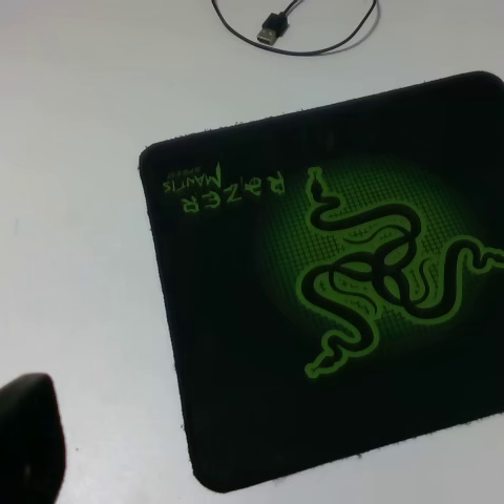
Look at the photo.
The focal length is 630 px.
the USB plug @ x=274, y=23 lateral offset (millimeters; count right as positive):
-22
the USB plug @ x=274, y=23 range from camera (millimeters):
515
the USB plug @ x=274, y=23 up/down from approach axis (gripper frame) (millimeters; count down as positive):
-46
